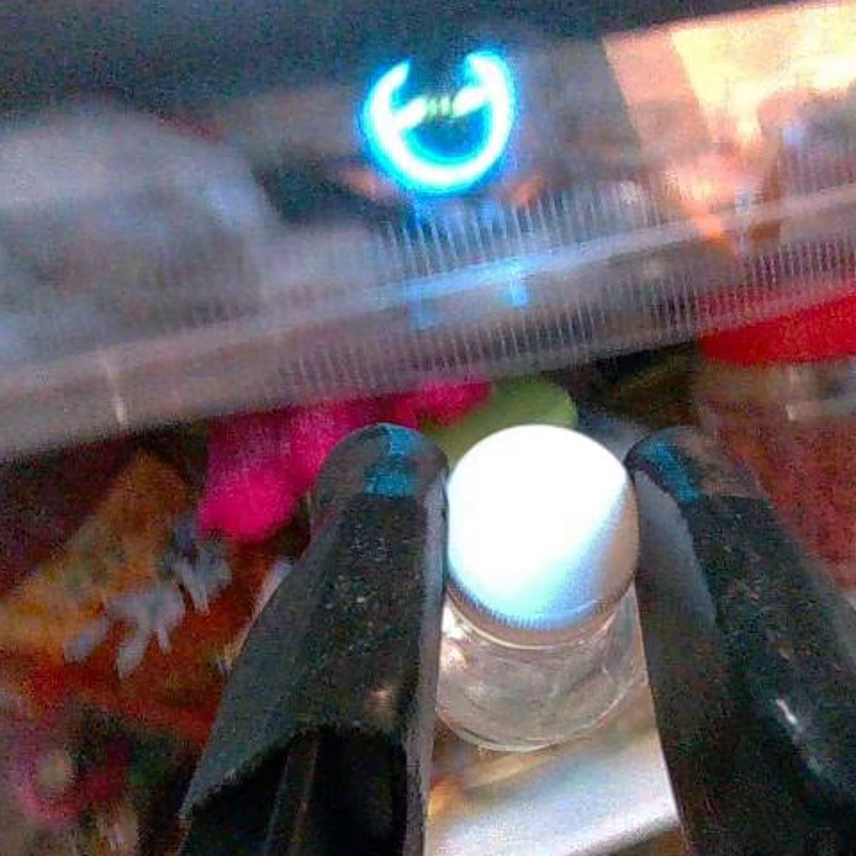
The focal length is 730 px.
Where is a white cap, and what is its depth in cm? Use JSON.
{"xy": [543, 507], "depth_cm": 9.1}
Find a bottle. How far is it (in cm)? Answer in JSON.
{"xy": [546, 598], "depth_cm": 8.7}
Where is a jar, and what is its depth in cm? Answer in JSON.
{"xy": [840, 396], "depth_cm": 24.4}
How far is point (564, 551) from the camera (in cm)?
8.9
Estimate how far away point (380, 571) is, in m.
0.066
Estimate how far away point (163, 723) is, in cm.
26.5
